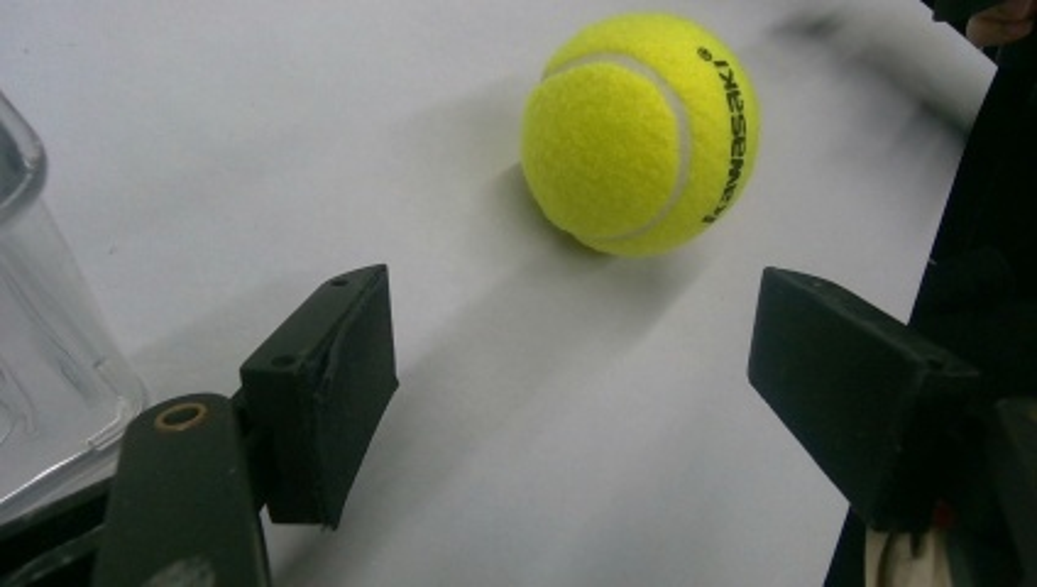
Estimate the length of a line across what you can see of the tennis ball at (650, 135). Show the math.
True size ≈ 6.1 cm
Opposite edges: (522, 135), (756, 135)
Size in the image = 756 - 522 = 234 px
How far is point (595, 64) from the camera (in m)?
0.13
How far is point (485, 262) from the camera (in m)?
0.16
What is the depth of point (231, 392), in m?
0.12
